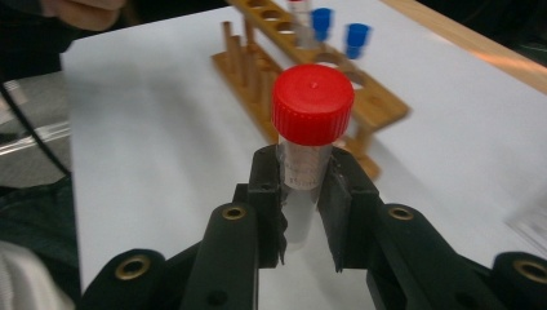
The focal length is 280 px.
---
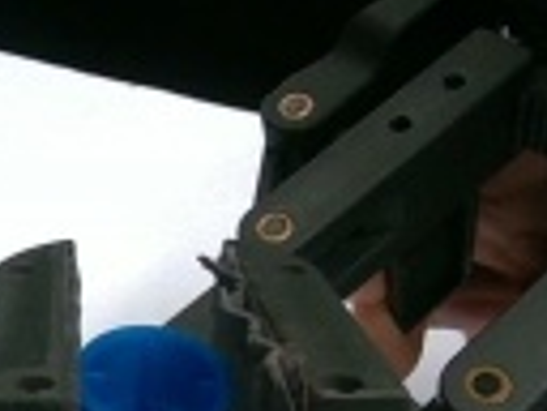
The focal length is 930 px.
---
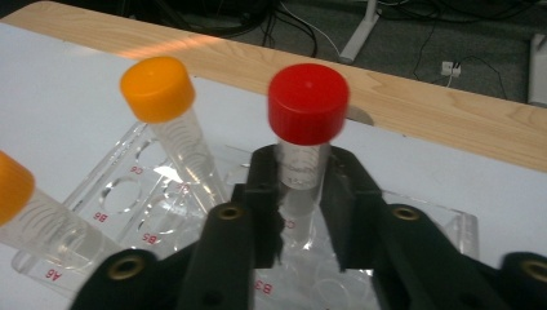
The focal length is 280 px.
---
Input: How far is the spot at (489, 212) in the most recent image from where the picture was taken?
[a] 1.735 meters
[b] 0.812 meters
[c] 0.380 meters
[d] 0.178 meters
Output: [d] 0.178 meters
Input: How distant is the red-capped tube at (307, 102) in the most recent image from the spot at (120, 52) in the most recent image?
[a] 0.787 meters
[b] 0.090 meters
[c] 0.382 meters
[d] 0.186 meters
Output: [c] 0.382 meters
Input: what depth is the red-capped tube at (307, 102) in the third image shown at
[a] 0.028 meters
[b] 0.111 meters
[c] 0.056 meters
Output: [c] 0.056 meters
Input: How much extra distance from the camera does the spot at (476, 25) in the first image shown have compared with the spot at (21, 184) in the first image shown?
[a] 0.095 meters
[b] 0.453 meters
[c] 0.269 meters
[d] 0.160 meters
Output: [c] 0.269 meters
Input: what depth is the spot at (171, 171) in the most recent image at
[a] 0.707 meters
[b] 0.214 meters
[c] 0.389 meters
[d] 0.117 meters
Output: [b] 0.214 meters
